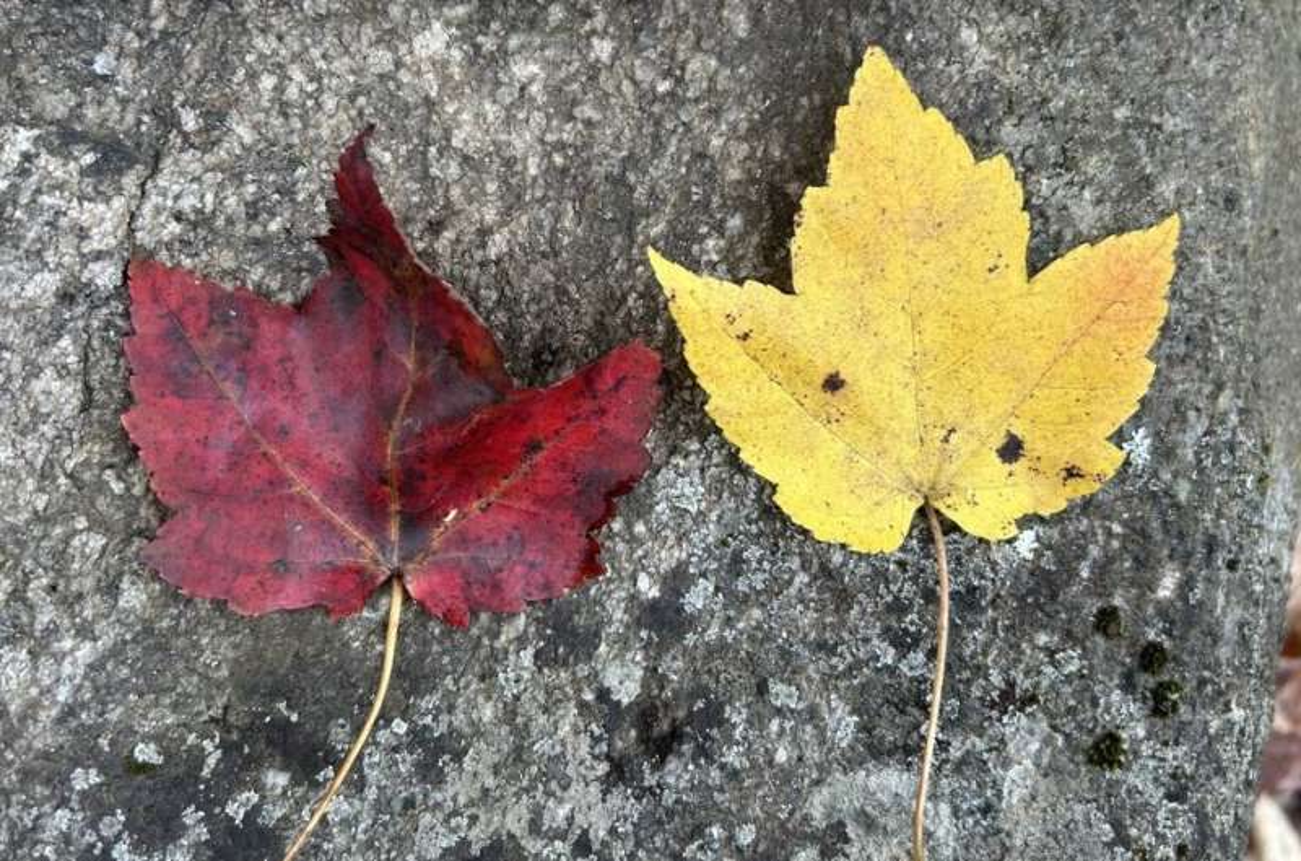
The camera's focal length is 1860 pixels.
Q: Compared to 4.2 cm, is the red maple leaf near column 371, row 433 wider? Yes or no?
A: Yes
